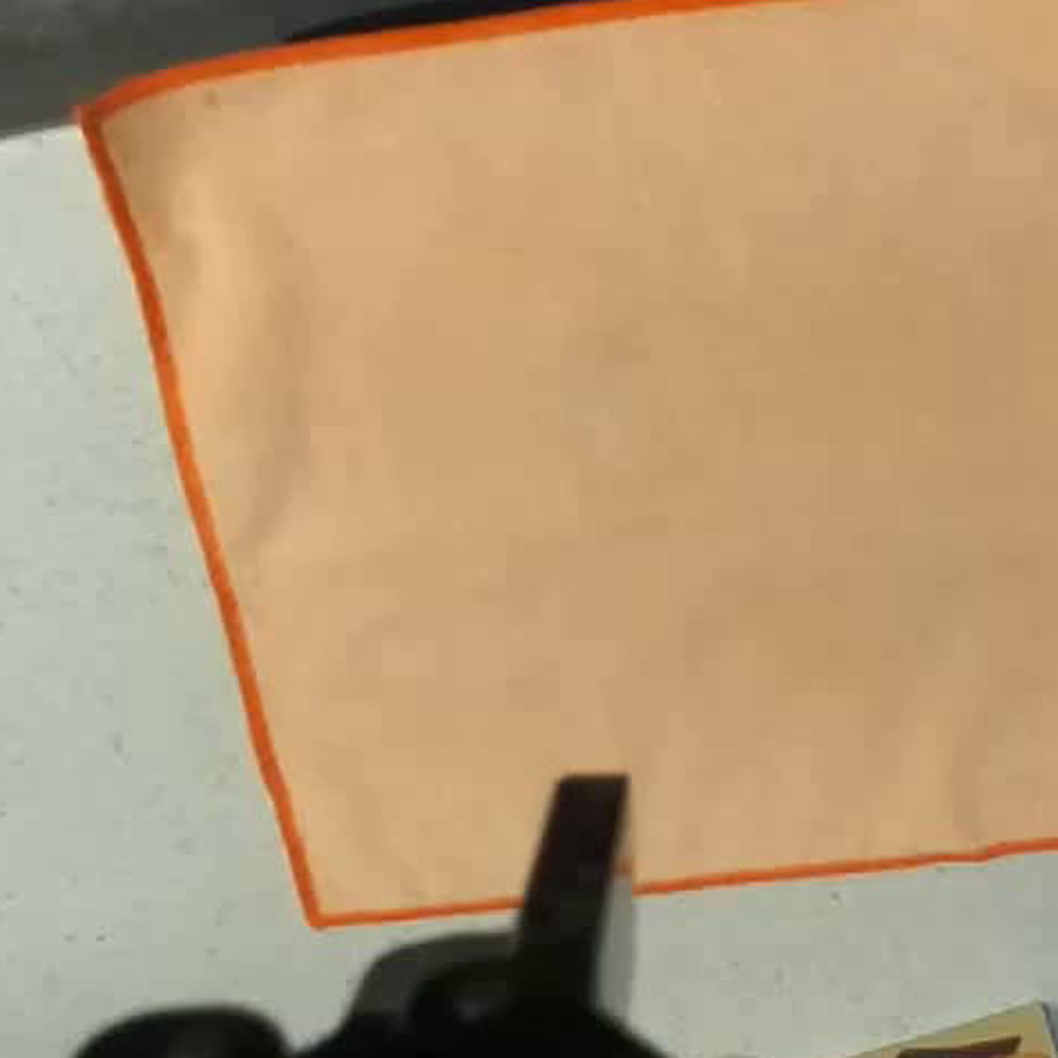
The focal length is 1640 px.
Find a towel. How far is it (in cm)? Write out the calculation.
Pixel: (679, 454)
Opposite edges: (609, 1), (695, 889)
Size in the image = √((695 − 609)² + (889 − 1)²) = 892 px
True size ≈ 27.8 cm
Depth = focal length × true size ÷ size in the image = 1640 × 27.8 ÷ 892 = 51.1 cm
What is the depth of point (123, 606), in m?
0.496
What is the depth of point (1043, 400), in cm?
47.3
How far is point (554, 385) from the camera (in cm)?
46.8
